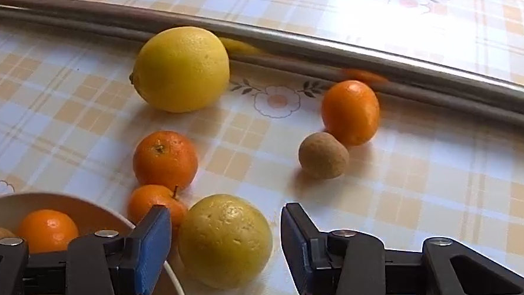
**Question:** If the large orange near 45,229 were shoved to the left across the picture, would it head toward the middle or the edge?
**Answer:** the edge

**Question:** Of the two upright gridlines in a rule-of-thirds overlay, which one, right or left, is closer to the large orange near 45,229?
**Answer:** left

